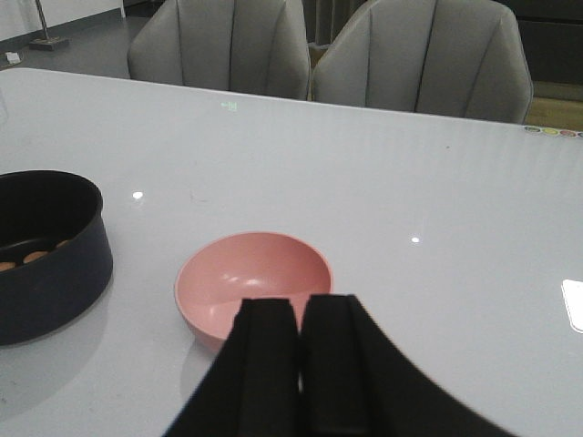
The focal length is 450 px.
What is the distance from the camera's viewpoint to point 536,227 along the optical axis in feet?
1.797

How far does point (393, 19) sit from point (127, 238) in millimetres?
836

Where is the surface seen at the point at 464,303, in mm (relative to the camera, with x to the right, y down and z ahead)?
(171, 94, 441)

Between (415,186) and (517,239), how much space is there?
15.0 cm

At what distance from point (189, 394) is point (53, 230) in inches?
10.89

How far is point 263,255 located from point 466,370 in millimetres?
204

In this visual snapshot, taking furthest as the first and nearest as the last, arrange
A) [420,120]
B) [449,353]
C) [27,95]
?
[27,95] → [420,120] → [449,353]

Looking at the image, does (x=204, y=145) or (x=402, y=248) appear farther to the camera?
(x=204, y=145)

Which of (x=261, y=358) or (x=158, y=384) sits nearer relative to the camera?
(x=261, y=358)

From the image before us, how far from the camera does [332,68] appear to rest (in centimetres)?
105.0

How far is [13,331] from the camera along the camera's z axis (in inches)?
14.94

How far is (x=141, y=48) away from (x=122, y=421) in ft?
3.314

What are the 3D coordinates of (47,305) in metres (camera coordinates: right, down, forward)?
(-0.205, 0.083, 0.384)

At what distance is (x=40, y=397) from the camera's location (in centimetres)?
35.3

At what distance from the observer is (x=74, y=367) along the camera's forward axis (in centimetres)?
37.6

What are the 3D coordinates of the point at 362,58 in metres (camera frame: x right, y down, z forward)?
(0.175, -0.356, 1.075)

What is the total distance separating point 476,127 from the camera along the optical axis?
793 millimetres

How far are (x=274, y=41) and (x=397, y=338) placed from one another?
0.894 meters

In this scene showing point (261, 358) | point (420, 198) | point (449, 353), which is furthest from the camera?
point (420, 198)

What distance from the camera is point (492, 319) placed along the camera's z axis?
0.425m

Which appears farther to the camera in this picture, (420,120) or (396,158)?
(420,120)

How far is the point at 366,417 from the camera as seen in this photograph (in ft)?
0.247

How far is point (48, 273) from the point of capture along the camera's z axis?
36.9 cm
